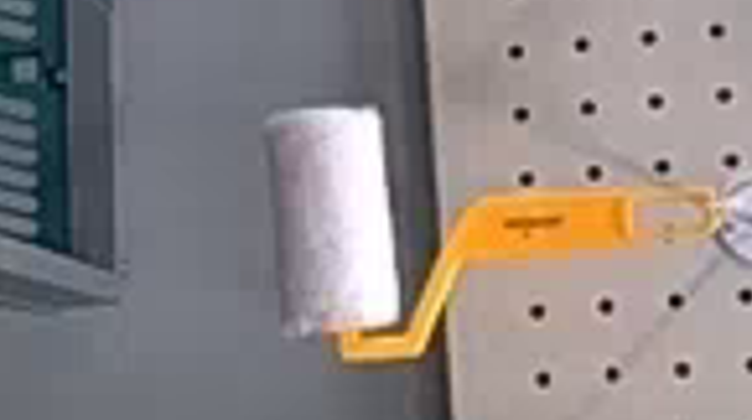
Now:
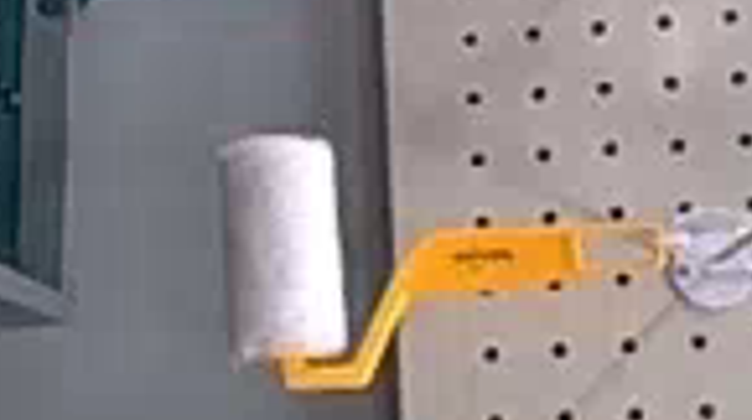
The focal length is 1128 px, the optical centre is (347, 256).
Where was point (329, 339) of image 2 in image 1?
[383, 311]
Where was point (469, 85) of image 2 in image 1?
[511, 38]
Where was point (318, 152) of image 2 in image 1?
[366, 122]
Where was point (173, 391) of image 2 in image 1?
[220, 349]
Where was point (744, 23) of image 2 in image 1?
out of view
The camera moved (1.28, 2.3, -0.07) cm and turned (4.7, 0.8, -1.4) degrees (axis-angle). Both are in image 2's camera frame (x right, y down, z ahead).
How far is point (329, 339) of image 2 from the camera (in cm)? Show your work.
Match in image 1: (383, 311)
Lens distortion: small
With the camera's turn undone = (383, 311) rotated by (-4.7, -0.8, 1.4) degrees = (365, 405)
Disparity in y = 405 - 339 = 66 px
Pixels from centre = 405 - 256 = 149 px
Depth = (focal length * move down - pixels from centre * move ahead) / disparity = (1128 * 2.3 - 149 * (-0.07)) / 66 = (2594.4 - (-10.43)) / 66 = 2604.83 / 66 = 39.5 cm
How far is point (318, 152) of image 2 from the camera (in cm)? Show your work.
Match in image 1: (366, 122)
Lens distortion: small
With the camera's turn undone = (366, 122) rotated by (-4.7, -0.8, 1.4) degrees = (352, 215)
Disparity in y = 215 - 152 = 63 px
Pixels from centre = 215 - 256 = -41 px
Depth = (focal length * move down - pixels from centre * move ahead) / disparity = (1128 * 2.3 - (-41) * (-0.07)) / 63 = (2594.4 - 2.87) / 63 = 2591.53 / 63 = 41.1 cm
